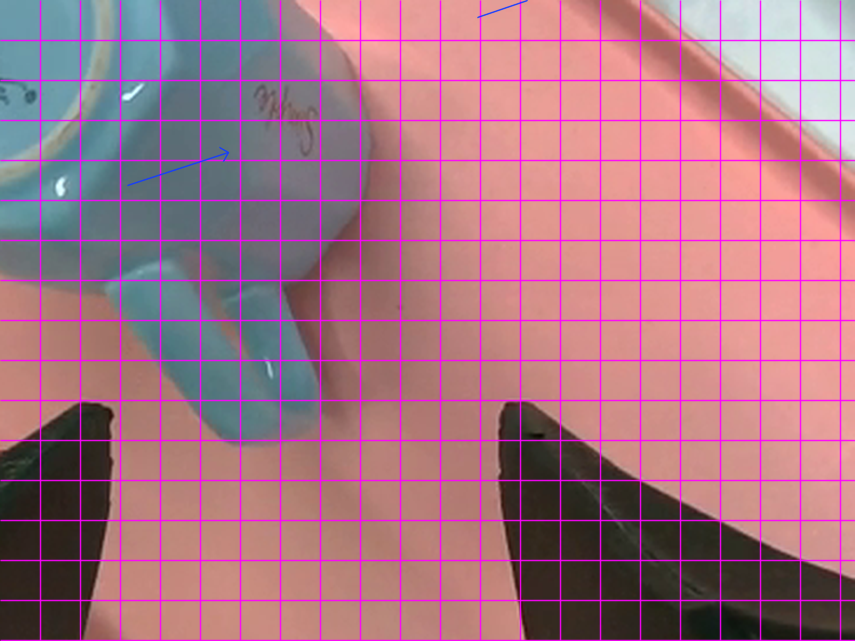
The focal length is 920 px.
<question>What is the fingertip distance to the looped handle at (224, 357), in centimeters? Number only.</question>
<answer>2.9</answer>
